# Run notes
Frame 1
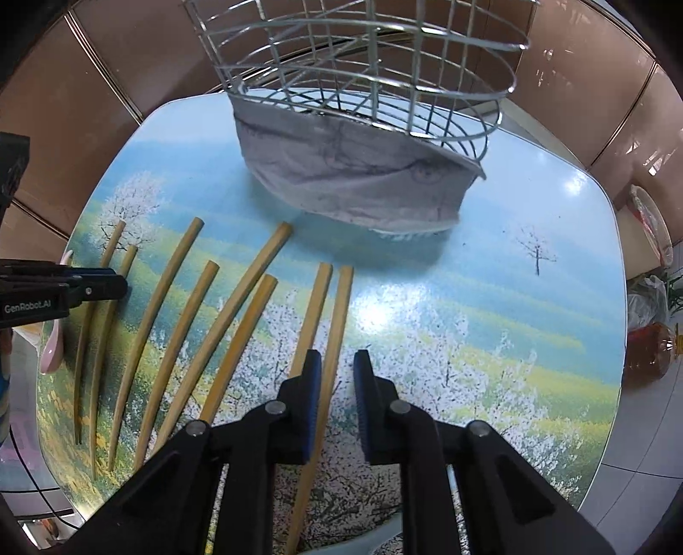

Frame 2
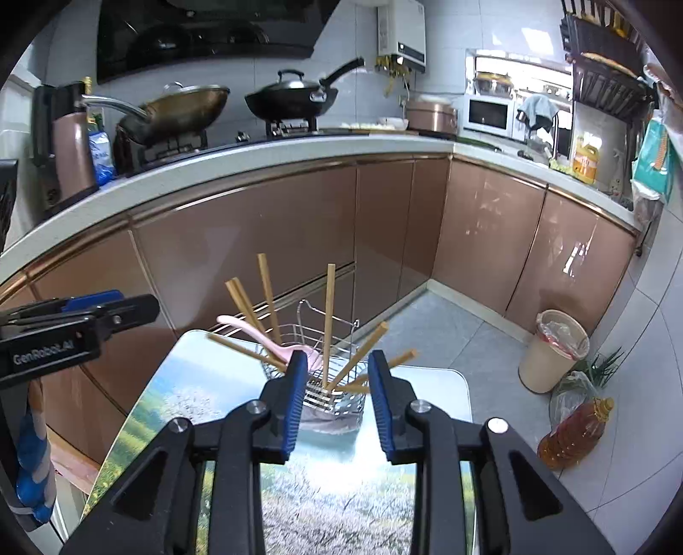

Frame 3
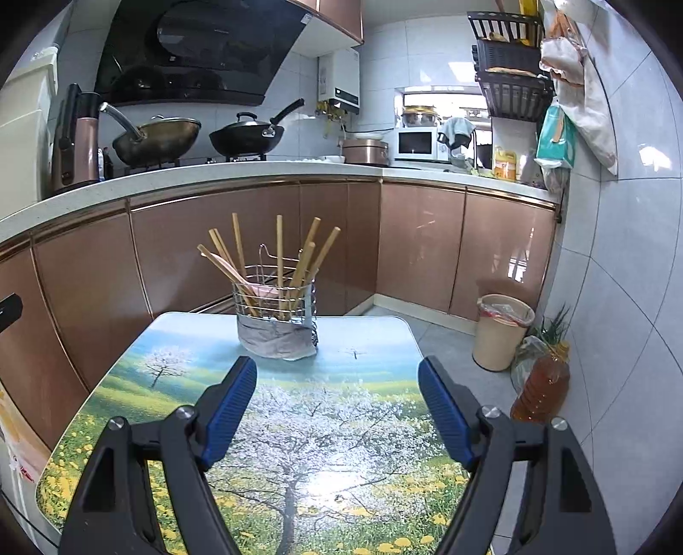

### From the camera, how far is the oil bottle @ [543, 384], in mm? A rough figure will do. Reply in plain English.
The distance from the camera to the oil bottle @ [543, 384] is 623 millimeters.

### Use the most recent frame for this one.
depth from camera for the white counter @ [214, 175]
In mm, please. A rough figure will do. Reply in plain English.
The range from the camera to the white counter @ [214, 175] is 578 millimeters.

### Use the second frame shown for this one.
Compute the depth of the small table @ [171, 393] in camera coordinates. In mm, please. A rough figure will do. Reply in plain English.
In camera coordinates, the small table @ [171, 393] has a depth of 388 millimeters.

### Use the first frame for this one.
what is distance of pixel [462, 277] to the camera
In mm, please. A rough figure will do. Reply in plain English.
The camera sees pixel [462, 277] at a depth of 142 millimeters.

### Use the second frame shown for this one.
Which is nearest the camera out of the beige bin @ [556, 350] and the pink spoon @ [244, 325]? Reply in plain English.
Of the beige bin @ [556, 350] and the pink spoon @ [244, 325], the camera is closer to the pink spoon.

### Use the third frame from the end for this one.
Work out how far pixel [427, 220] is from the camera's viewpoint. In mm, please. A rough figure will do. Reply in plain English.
In camera coordinates, pixel [427, 220] has a depth of 119 millimeters.

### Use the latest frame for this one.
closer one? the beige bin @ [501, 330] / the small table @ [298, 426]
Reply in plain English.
Of the beige bin @ [501, 330] and the small table @ [298, 426], the lower depth value goes to the small table.

